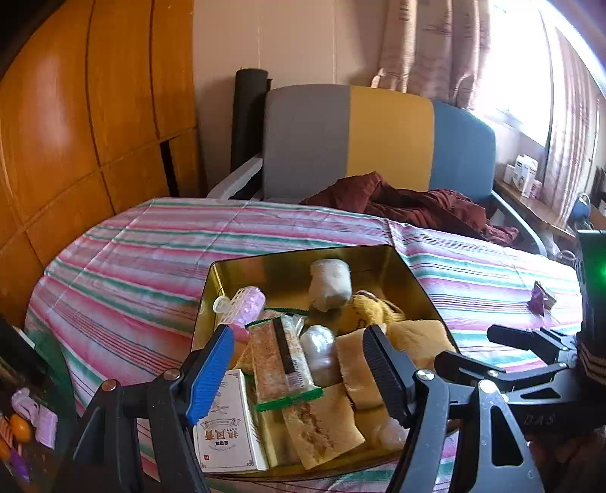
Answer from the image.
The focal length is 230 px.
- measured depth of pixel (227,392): 17.6 cm
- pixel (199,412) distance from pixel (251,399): 14.7 cm
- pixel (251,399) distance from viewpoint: 19.5 cm
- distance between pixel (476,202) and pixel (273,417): 118.3 cm
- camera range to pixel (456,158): 78.7 cm
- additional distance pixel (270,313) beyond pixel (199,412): 22.4 cm
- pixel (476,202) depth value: 84.7 cm
